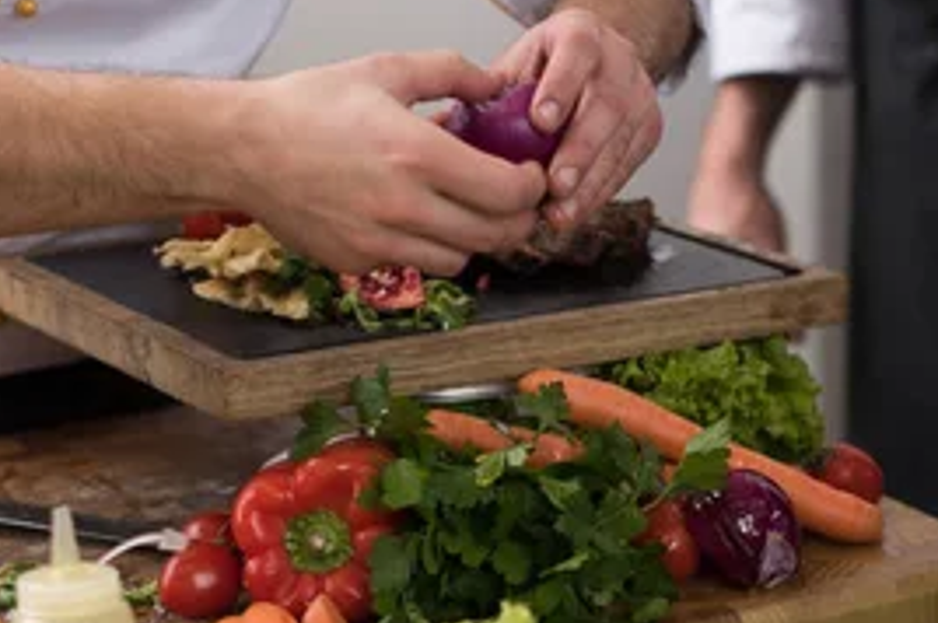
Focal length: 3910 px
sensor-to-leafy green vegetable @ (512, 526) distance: 1.89 m
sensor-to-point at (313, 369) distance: 1.97 m
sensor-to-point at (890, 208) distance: 2.80 m
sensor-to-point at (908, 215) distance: 2.78 m
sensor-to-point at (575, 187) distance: 2.12 m
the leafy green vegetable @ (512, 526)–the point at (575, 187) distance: 0.30 m
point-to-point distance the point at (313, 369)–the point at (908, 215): 0.90 m
